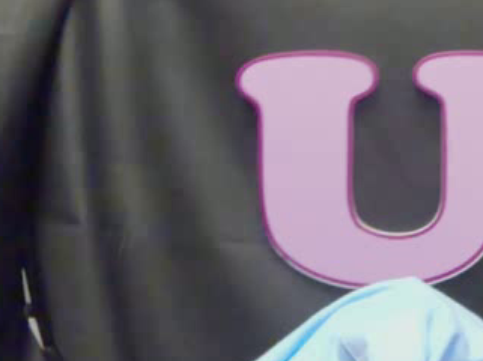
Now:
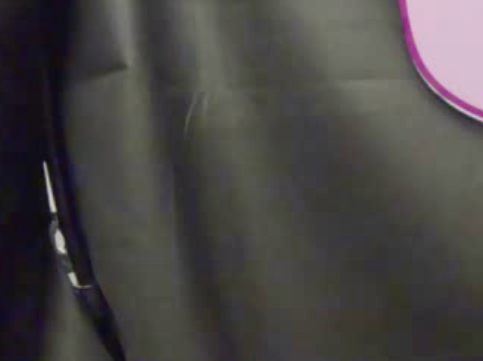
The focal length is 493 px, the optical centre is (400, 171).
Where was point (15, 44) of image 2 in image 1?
[9, 199]
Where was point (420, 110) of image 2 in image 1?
[272, 267]
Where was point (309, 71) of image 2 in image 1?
[199, 230]
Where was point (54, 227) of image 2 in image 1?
[29, 312]
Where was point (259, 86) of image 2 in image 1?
[167, 236]
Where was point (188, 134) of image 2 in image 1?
[120, 263]
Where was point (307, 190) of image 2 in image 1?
[194, 306]
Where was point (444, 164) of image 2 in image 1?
[282, 300]
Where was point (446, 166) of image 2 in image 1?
[283, 301]
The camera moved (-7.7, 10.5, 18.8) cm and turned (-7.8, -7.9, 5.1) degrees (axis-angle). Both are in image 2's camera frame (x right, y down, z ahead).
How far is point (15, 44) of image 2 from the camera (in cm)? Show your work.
Match in image 1: (9, 199)
Lens distortion: too large to triangulate
Depth by eye: about 24.0 cm
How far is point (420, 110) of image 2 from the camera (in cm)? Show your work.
Match in image 1: (272, 267)
Lens distortion: too large to triangulate
Depth by eye: about 35.6 cm
